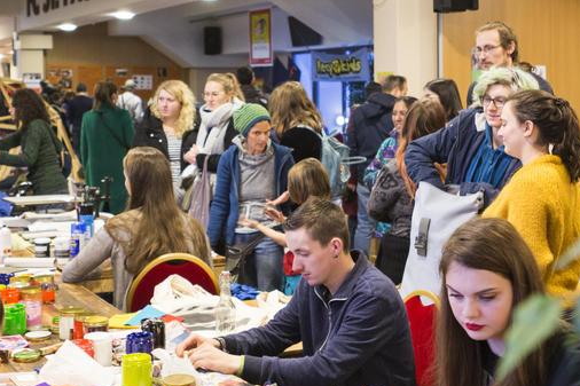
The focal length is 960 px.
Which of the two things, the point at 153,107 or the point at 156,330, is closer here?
the point at 156,330

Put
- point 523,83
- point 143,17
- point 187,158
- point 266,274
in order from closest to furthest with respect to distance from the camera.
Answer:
point 523,83 < point 266,274 < point 187,158 < point 143,17

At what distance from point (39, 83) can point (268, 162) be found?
9.20 metres

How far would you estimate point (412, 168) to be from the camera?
15.2 ft

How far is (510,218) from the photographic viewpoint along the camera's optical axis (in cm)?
346

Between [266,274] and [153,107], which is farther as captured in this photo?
[153,107]

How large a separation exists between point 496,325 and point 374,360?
0.81m

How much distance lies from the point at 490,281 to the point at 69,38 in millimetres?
17898

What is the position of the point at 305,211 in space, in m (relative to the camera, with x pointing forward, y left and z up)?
(3.09, -0.05, -0.06)

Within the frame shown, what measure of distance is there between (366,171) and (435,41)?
2350mm

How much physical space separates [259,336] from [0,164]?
18.3 feet

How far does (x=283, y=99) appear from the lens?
607 centimetres

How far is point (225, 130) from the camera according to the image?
6.22 metres

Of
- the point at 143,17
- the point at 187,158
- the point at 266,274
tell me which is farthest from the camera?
the point at 143,17

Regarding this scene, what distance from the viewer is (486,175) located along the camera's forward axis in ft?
14.2

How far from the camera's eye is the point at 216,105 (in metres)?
6.50

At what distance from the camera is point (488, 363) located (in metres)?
2.28

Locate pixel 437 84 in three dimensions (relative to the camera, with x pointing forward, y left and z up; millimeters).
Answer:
(5516, -837, 616)

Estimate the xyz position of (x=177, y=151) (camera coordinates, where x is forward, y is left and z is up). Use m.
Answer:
(7.20, 0.84, 0.30)

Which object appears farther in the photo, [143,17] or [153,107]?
[143,17]

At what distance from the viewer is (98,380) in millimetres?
2845

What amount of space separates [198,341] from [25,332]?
892mm

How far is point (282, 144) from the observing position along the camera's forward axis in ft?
19.2
